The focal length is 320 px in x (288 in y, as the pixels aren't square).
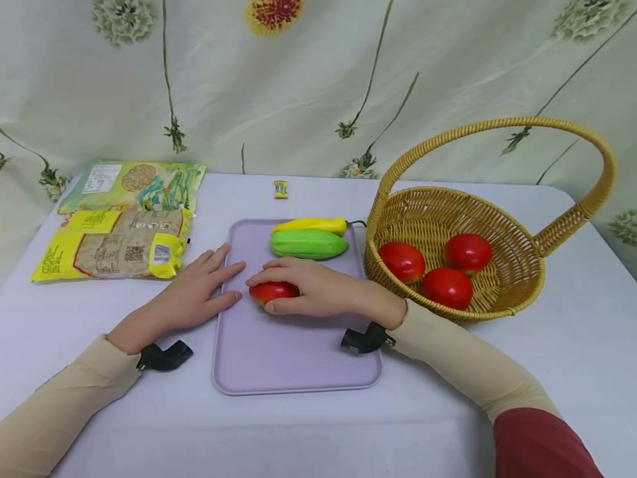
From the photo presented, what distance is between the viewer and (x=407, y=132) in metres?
0.568

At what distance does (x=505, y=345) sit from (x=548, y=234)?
19.0cm

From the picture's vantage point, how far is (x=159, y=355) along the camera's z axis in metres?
0.381

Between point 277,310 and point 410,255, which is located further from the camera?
point 410,255

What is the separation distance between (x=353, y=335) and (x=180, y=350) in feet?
0.718

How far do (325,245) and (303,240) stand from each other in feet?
0.112

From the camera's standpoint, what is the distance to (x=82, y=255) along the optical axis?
450mm

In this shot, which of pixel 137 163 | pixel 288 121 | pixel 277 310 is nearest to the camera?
pixel 277 310

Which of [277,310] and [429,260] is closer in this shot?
[277,310]

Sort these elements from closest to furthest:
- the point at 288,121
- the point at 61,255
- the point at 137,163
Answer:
the point at 61,255
the point at 288,121
the point at 137,163

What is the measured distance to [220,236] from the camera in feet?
1.755

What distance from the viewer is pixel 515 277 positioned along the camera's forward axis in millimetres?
496

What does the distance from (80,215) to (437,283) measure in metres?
0.556

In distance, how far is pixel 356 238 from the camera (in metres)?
0.555

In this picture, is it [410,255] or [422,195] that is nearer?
[410,255]

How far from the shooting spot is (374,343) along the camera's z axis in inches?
15.64

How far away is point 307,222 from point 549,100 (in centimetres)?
43.9

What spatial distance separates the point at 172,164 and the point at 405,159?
44.9 cm

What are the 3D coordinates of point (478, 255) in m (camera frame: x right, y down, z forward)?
(0.244, 0.028, 0.498)

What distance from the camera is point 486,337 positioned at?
0.485 metres

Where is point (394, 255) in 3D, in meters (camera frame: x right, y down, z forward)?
(0.112, 0.027, 0.481)

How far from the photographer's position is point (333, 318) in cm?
45.1

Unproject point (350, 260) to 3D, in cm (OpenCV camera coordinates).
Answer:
(5.2, 4.0, 52.8)
